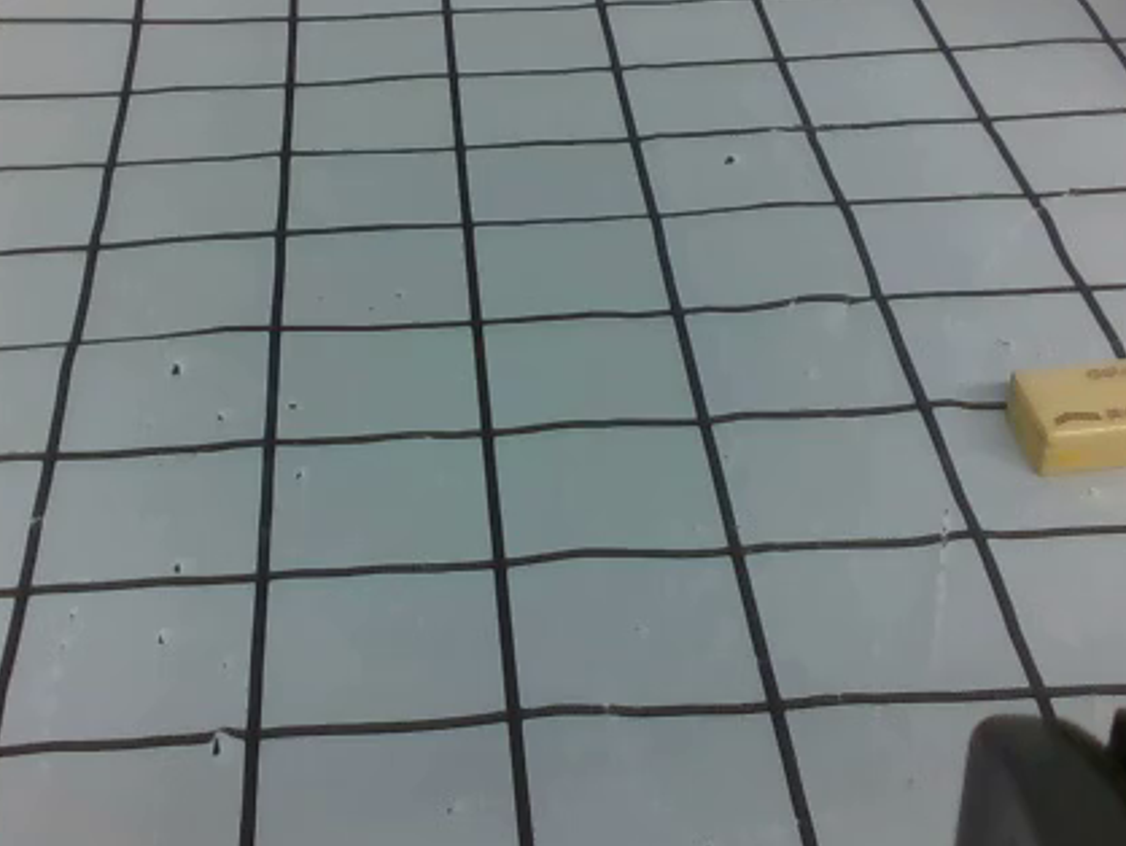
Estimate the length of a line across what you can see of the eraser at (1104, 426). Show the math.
Real size ~ 2.2 cm
Edge pixels: (1098, 366), (1109, 467)
Apparent size = sqrt((1109 - 1098)**2 + (467 - 366)**2) = 102 px
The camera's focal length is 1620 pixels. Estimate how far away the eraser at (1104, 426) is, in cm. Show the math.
Distance = focal length * real size / apparent size = 1620 * 2.2 / 102 = 34.9 cm
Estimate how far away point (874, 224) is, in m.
0.417
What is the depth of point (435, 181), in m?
0.440
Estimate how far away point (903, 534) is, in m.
0.334
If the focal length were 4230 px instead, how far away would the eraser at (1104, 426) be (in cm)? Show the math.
Distance = focal length * real size / apparent size = 4230 * 2.2 / 102 = 91.2 cm
